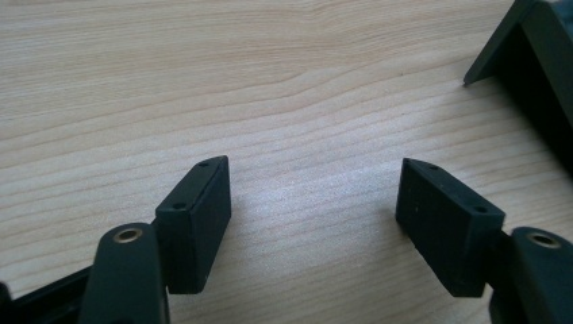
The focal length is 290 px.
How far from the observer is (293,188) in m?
0.113

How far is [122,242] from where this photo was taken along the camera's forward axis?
0.204 ft

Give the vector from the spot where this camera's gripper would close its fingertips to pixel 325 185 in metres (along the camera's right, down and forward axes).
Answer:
(0.005, 0.003, 0.001)

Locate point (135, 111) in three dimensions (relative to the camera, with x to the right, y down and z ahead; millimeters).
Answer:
(-67, -22, 130)

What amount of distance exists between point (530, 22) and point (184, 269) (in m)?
0.140

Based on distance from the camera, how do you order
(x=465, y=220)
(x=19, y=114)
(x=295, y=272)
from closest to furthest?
(x=465, y=220) < (x=295, y=272) < (x=19, y=114)

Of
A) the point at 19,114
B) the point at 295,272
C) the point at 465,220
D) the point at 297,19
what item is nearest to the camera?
the point at 465,220

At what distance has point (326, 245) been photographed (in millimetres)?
102

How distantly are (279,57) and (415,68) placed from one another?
0.068 metres

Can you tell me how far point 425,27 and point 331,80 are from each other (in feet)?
0.224

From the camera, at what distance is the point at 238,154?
120 mm

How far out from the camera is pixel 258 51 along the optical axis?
0.150 meters

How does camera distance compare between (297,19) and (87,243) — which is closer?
(87,243)

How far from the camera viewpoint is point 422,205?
79mm

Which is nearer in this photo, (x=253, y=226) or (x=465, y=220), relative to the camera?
(x=465, y=220)

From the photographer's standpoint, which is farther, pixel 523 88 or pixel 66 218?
pixel 523 88

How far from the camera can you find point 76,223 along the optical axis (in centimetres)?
10.5

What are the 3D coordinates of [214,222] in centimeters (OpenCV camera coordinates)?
(-1.9, 1.6, 7.9)

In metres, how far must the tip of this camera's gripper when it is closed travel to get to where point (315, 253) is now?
0.028

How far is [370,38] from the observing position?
0.156 meters

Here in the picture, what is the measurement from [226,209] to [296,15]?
0.124 m

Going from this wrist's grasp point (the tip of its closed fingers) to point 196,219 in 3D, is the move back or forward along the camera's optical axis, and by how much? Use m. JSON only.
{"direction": "back", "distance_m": 0.045}

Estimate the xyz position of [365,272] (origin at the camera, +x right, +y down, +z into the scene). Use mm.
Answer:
(27, 37, 98)

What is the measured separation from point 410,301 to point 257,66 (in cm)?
11.8

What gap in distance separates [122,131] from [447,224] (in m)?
0.125

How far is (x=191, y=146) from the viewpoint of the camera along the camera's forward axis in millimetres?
122

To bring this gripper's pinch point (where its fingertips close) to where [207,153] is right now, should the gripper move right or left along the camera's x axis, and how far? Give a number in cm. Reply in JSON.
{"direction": "left", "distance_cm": 4.3}
